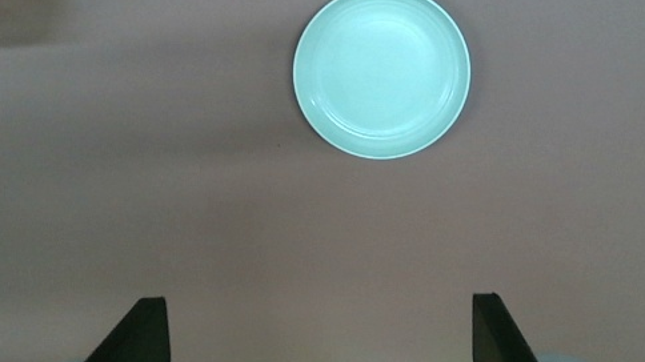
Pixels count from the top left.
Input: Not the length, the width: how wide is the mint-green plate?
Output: 199 mm
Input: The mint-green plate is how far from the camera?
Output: 588 mm
